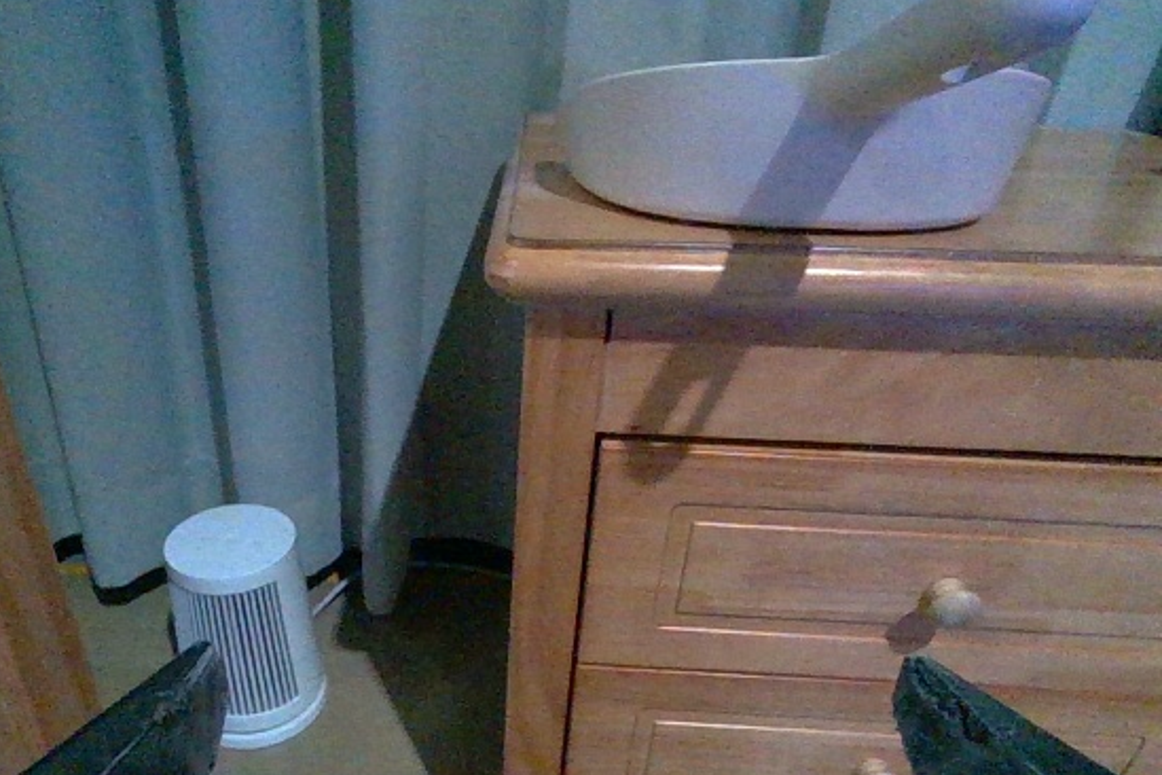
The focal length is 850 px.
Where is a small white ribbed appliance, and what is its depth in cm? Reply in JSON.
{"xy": [246, 621], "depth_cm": 70.7}
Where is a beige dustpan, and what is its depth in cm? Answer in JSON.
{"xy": [803, 138], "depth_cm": 34.9}
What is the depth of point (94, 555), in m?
0.87
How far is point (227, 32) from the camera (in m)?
0.63
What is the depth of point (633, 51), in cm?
61.1
